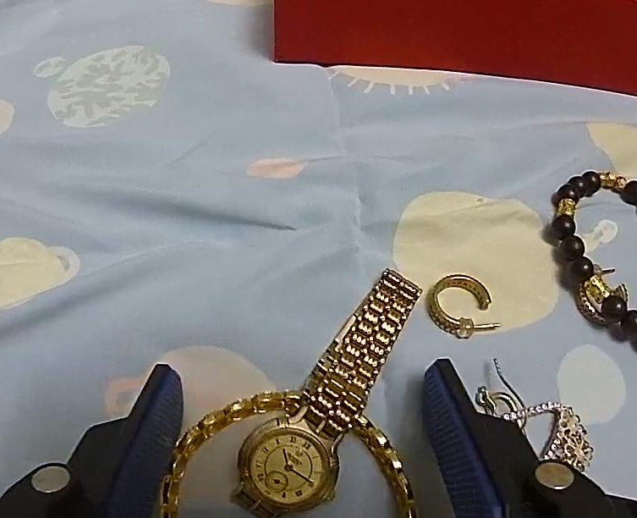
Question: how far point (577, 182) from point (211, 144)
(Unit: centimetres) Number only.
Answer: 12.5

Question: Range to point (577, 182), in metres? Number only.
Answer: 0.163

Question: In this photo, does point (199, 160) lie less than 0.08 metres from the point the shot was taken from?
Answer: no

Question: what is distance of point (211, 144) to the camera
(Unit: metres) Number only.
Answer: 0.169

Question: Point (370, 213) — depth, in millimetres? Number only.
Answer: 154

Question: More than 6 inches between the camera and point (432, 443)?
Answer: no

